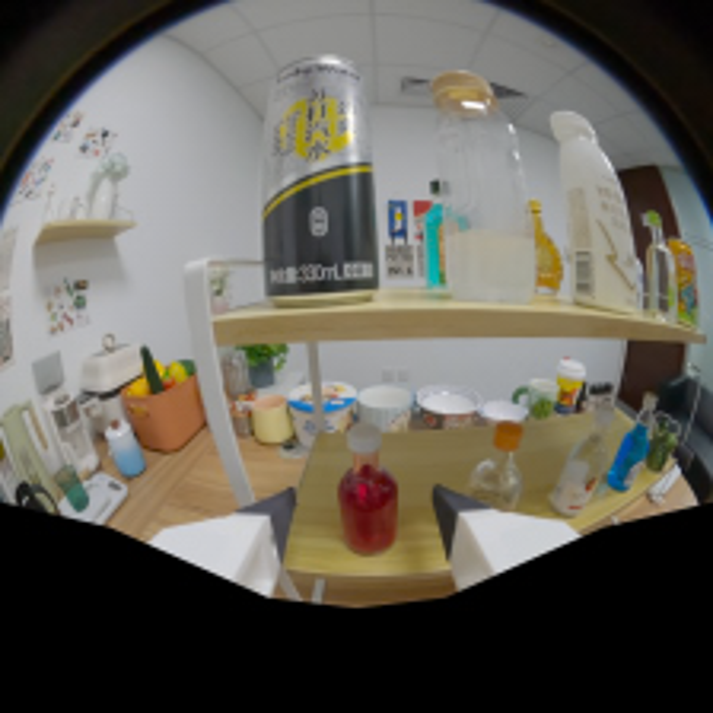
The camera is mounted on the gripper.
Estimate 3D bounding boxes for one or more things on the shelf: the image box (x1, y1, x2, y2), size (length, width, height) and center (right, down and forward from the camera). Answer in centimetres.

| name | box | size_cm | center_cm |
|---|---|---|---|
| red liquid bottle | [337, 423, 398, 554] | [3.3, 2.9, 9.6] | [0.9, 9.3, 15.2] |

